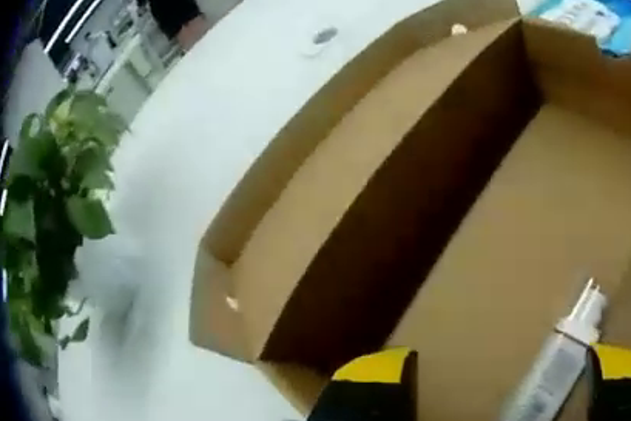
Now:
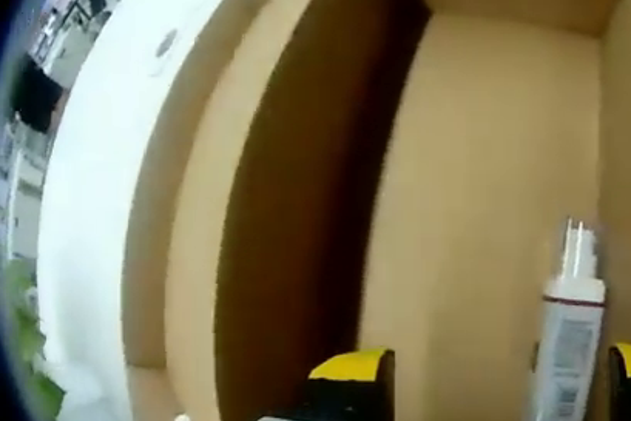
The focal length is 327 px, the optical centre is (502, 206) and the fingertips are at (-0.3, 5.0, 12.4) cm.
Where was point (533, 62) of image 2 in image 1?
[607, 161]
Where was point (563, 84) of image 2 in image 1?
[625, 184]
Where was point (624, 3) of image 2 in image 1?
out of view
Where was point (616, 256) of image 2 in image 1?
[616, 317]
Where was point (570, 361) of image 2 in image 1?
[552, 381]
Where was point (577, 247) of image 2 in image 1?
[590, 301]
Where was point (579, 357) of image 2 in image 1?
[560, 380]
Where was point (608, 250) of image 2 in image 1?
[612, 311]
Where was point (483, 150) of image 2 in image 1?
[549, 216]
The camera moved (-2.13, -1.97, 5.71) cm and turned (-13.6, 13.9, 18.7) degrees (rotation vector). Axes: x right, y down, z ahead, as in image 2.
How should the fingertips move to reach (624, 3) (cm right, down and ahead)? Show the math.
Same point in image 1: out of view, so can't triangulate
Depth ≈ 16.2 cm
Right of the camera ≈ 7.4 cm
Down from the camera ≈ -12.5 cm
From the fingertips = (right, down, depth) - fingertips = (7.4, -12.5, 16.2) - (-0.3, 5.0, 12.4) = (7.7, -17.5, 3.8) cm
If I closed now, would that point be between the fingertips? no
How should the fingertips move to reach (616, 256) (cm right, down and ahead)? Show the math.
Same point in image 1: (616, 317)
Lens distortion: too large to triangulate
Depth ≈ 14.9 cm
Right of the camera ≈ 5.5 cm
Down from the camera ≈ 2.4 cm
From the fingertips = (right, down, depth) - fingertips = (5.5, 2.4, 14.9) - (-0.3, 5.0, 12.4) = (5.8, -2.6, 2.5) cm
If I closed now, would that point be between the fingertips? no
